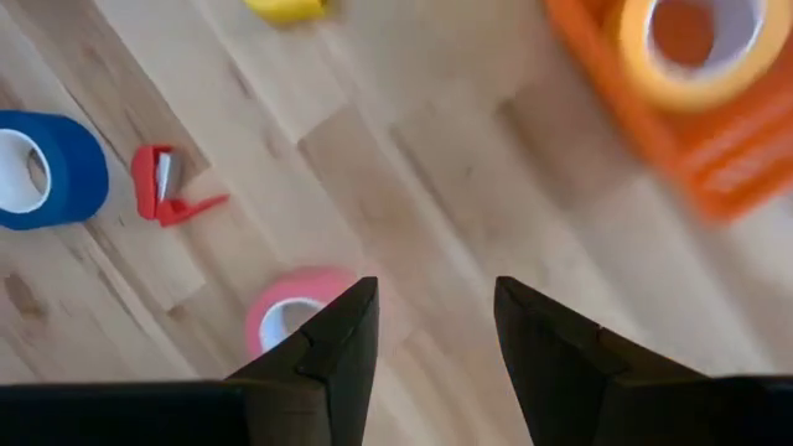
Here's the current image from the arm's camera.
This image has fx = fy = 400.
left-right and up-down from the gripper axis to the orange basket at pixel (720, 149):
Right 13.1 centimetres; up 2.4 centimetres
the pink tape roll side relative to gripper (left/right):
Left
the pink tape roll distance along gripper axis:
8.9 centimetres
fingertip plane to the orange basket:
8.4 centimetres
